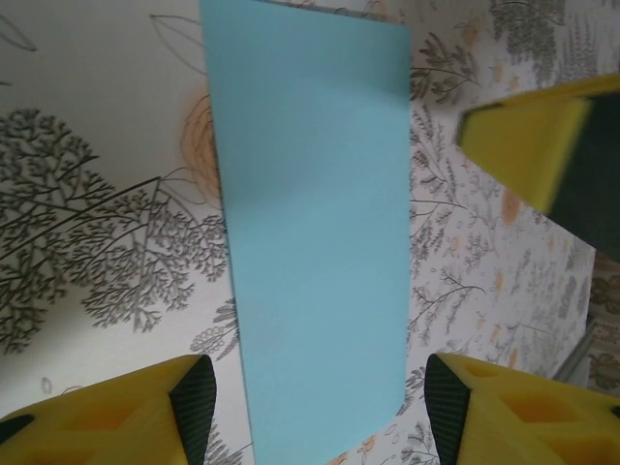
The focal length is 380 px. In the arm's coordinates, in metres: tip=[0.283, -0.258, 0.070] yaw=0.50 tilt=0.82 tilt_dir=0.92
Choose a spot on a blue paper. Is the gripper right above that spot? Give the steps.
Blue paper: at (308, 86)
Where the gripper would land: (211, 315)
Offset right in the image ≈ 0.046 m
Offset up in the image ≈ 0.083 m
Image right, in the arm's axes = (cos(yaw), sin(yaw)) = (cos(0.50), sin(0.50)) = (0.878, 0.479)
Image up, in the arm's axes = (-sin(yaw), cos(yaw)) = (-0.479, 0.878)
Move = offset right × image right + offset up × image up = 0.046 × (0.878, 0.479) + 0.083 × (-0.479, 0.878) = (0.001, 0.095) m
Goal = tip + move = (0.283, -0.258) + (0.001, 0.095) = (0.284, -0.163) m
Length of the move = √(0.001² + 0.095²) = 0.095 m
Lined up (within 0.02 m)? 0.095 ≥ 0.02, so no
